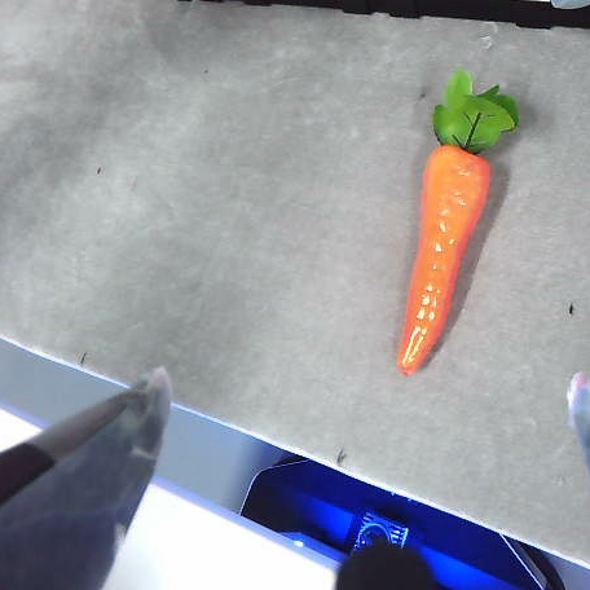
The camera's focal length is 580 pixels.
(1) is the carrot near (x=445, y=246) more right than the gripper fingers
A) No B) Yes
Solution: B) Yes
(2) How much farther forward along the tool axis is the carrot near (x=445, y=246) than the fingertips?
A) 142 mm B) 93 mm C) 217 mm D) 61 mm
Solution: C) 217 mm
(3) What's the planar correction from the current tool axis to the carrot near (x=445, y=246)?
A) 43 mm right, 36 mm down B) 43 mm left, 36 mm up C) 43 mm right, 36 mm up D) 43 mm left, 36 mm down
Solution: A) 43 mm right, 36 mm down
